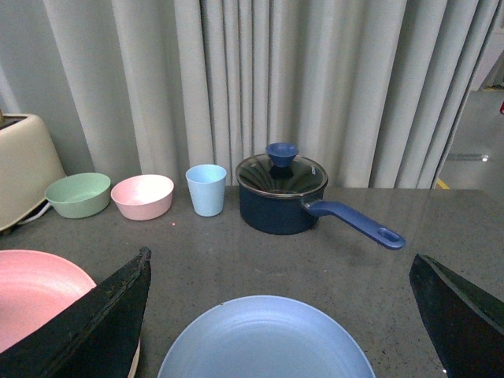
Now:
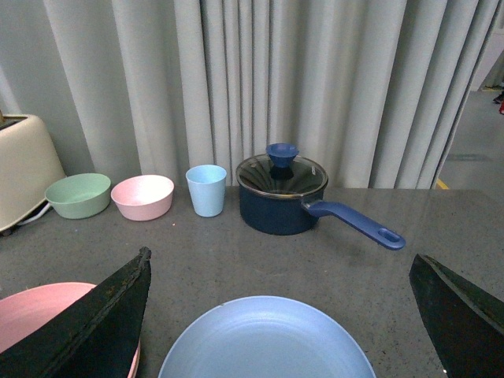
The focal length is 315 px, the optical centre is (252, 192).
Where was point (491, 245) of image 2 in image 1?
[491, 245]
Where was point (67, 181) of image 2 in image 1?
[67, 181]
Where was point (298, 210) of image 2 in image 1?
[298, 210]
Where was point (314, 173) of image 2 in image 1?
[314, 173]
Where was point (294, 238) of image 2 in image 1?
[293, 237]
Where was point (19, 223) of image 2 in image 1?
[19, 222]
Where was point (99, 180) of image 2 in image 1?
[99, 180]
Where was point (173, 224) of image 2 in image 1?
[173, 223]
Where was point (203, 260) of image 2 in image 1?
[203, 259]
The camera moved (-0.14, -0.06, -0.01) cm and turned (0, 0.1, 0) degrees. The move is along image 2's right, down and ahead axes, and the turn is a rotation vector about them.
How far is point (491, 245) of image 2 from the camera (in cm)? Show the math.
Match in image 1: (491, 245)
Lens distortion: small
With the camera's turn undone = (491, 245) rotated by (0, -0.1, 0) degrees = (490, 245)
Shift in x = 490 - 491 = -1 px, too small to triangulate
Estimated depth: about 55.4 cm
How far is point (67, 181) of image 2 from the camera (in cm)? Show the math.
Match in image 1: (67, 181)
Lens distortion: small
With the camera's turn undone = (67, 181) rotated by (0, -0.1, 0) degrees = (66, 181)
Shift in x = 66 - 67 = -1 px, too small to triangulate
Estimated depth: about 64.8 cm
